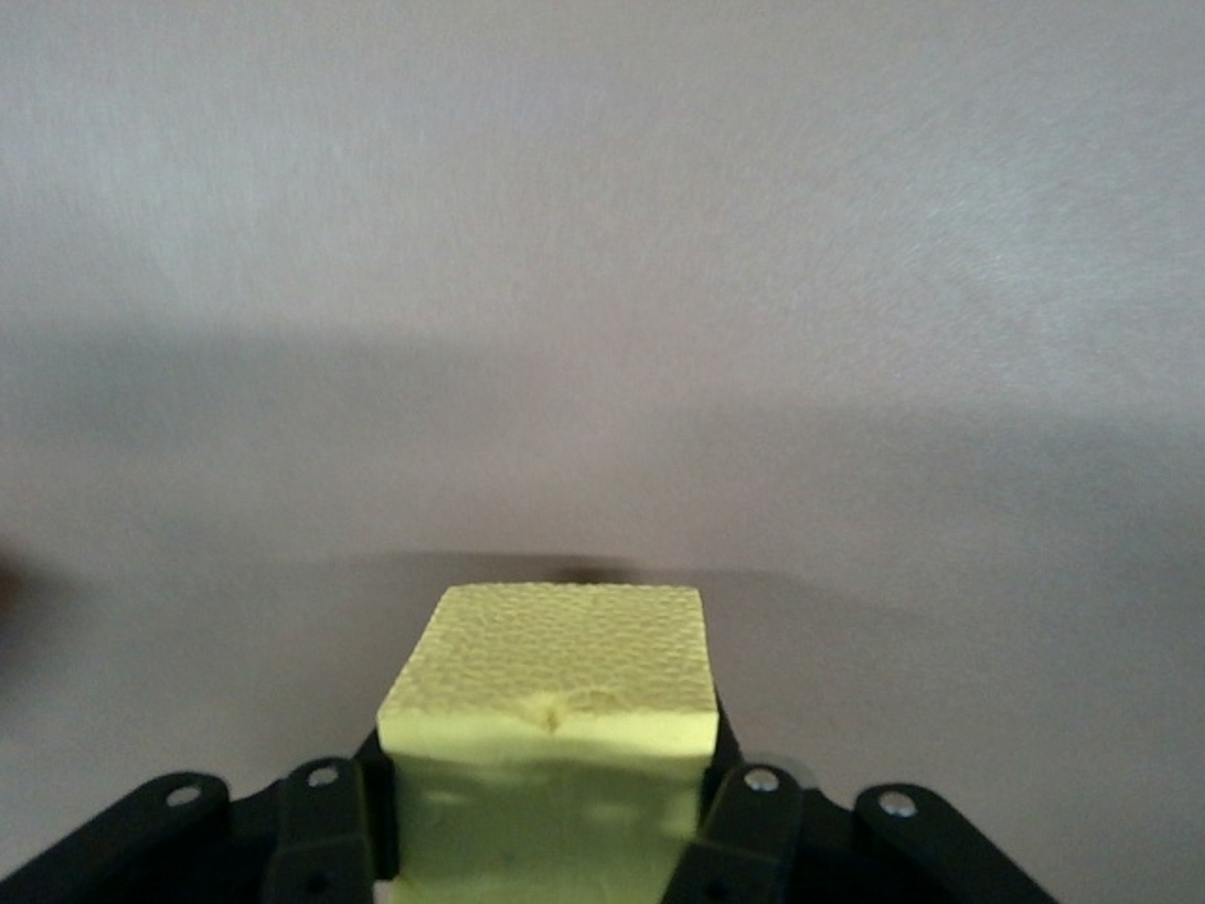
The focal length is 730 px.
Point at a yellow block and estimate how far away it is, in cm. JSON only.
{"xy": [550, 720], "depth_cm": 12.0}
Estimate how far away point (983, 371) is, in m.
0.192
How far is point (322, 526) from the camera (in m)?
0.206
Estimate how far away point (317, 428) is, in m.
0.201
